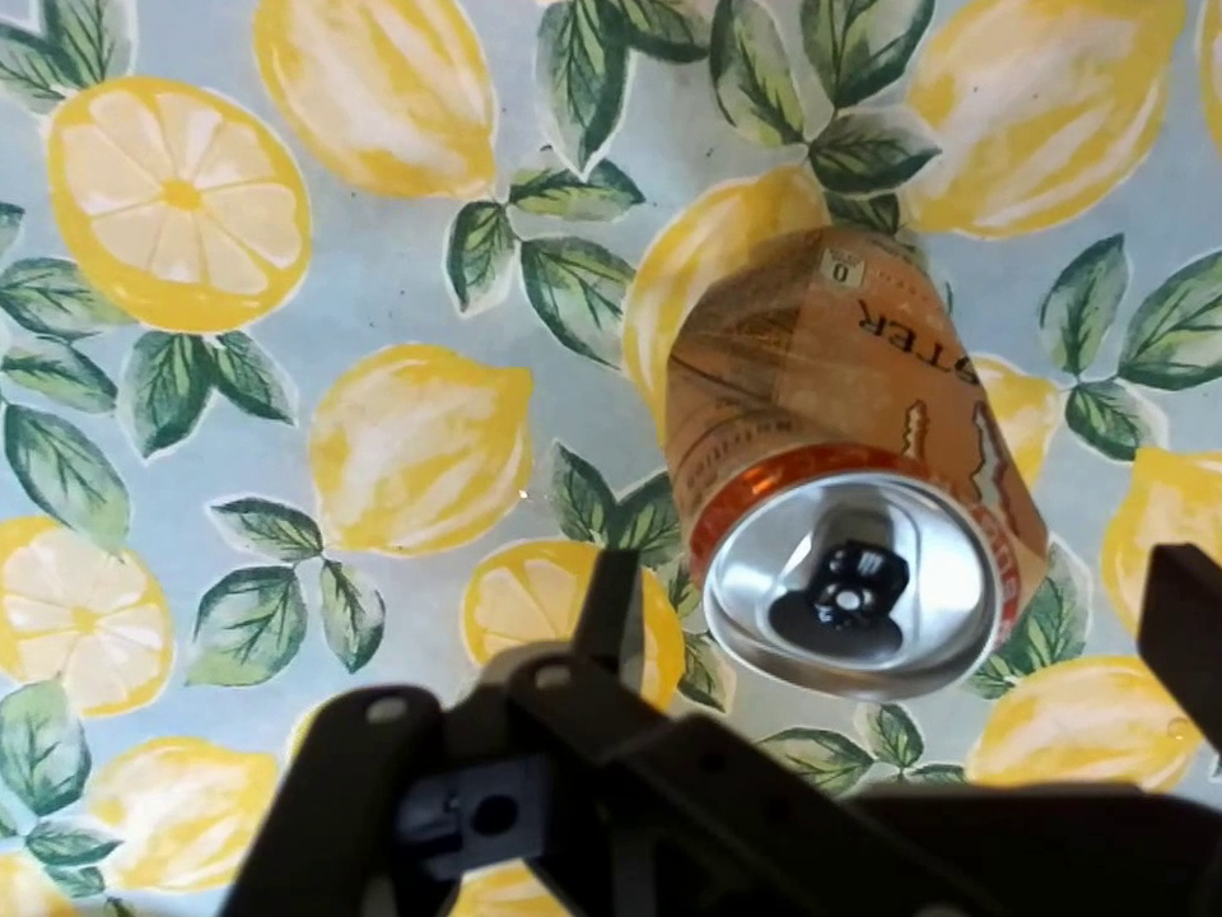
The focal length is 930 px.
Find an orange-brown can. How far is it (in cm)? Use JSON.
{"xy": [850, 494], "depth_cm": 15.8}
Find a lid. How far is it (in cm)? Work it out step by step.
Location: (850, 596)
Opposite edges: (714, 555), (997, 610)
Span in the image = √((997 - 714)² + (610 - 555)²) = 288 px
Actual span ≈ 5.0 cm
Depth = focal length · actual span / span in the image = 930 · 5.0 / 288 = 16.1 cm
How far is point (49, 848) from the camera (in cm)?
36.5
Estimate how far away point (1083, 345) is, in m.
0.289
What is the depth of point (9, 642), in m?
0.336
